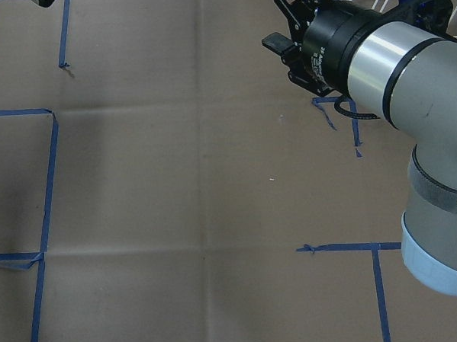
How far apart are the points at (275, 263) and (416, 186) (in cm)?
40.6
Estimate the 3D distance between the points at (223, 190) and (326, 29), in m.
0.426
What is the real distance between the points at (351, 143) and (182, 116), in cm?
27.2
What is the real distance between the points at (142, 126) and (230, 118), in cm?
14.5
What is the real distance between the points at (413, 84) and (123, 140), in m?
0.563
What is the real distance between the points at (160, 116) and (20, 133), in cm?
23.3
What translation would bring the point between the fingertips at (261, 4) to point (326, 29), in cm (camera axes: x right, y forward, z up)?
3.7, -12.8, -4.7
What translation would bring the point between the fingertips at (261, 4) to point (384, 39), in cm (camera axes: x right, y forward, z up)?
7.1, -17.0, -6.2
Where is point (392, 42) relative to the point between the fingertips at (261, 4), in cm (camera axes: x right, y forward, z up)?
7.5, -17.6, -6.5
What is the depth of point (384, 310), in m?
0.741
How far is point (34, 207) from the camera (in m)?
0.829
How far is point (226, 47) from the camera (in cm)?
92.8
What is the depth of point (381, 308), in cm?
74.3
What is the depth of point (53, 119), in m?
0.890
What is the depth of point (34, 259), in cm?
79.6
